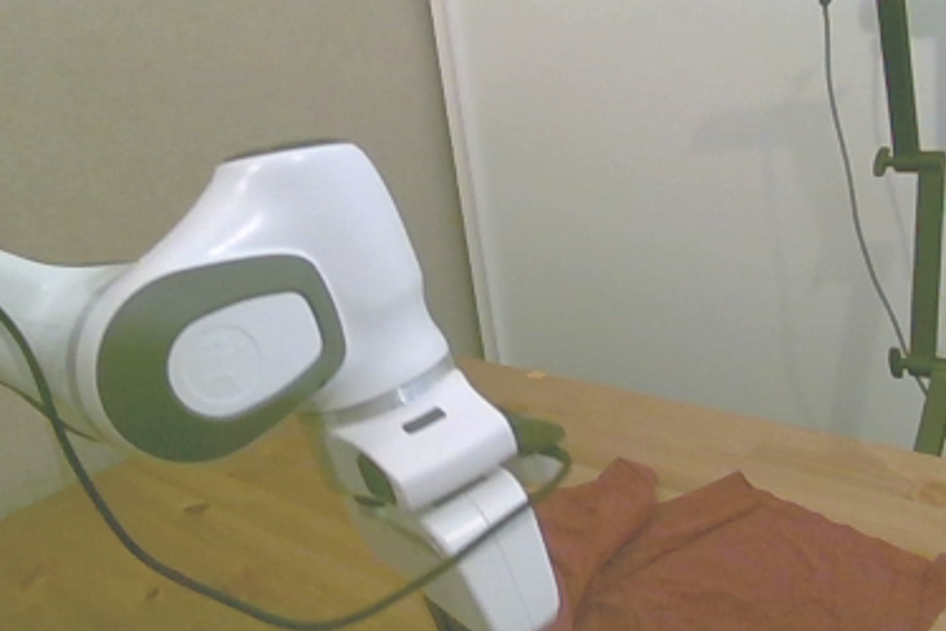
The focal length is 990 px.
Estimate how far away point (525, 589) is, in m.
0.457
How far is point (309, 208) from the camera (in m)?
0.470
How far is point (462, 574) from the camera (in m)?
0.448
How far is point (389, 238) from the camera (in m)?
0.494
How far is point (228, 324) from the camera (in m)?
0.426
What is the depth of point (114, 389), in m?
0.412
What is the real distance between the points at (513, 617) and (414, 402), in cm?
11.1
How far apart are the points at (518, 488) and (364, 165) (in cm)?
17.5
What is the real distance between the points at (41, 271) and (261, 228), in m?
0.136
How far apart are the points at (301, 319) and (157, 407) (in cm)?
7.1
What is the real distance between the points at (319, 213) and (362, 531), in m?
0.237
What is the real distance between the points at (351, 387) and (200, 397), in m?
0.084
